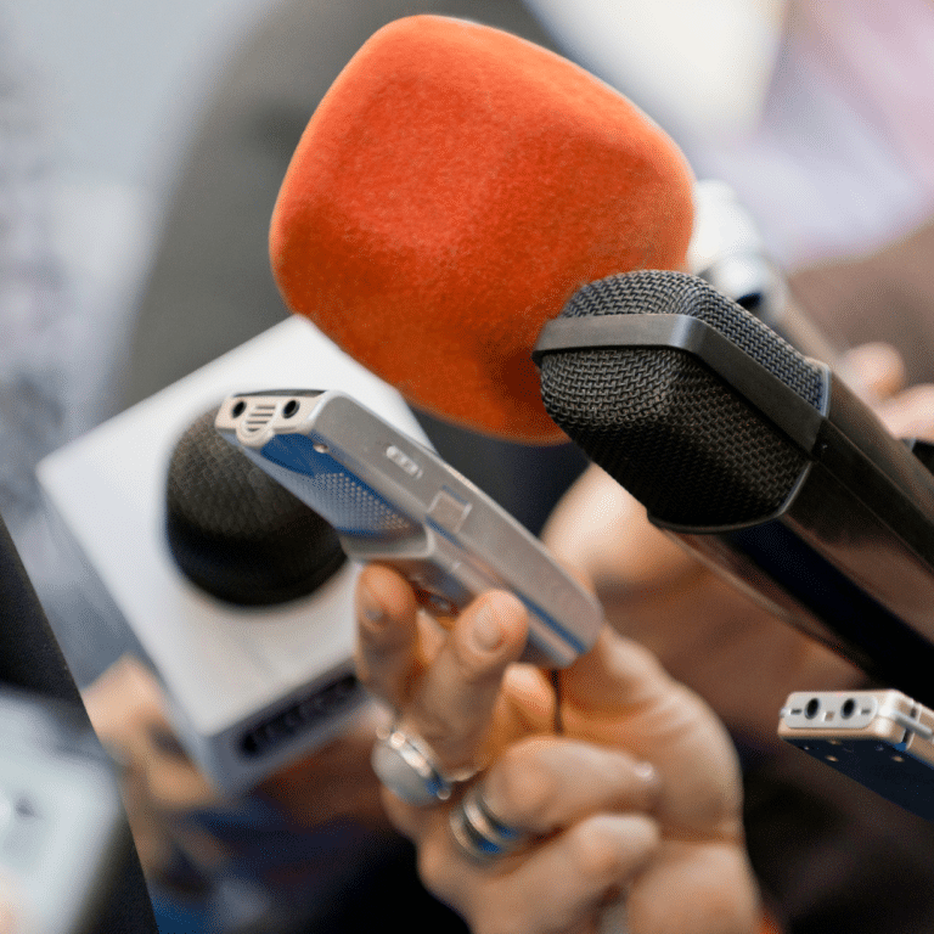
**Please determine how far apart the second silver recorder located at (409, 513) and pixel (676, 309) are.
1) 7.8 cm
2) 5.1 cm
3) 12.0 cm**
1

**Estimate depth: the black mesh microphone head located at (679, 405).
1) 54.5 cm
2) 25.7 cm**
2

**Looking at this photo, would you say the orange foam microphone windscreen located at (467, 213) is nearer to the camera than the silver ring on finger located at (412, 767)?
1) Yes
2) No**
1

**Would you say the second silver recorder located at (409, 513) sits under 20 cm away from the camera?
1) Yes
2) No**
2

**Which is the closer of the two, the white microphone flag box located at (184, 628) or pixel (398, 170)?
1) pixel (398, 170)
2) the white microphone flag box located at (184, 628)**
1

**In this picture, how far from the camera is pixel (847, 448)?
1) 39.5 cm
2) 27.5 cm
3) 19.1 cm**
2

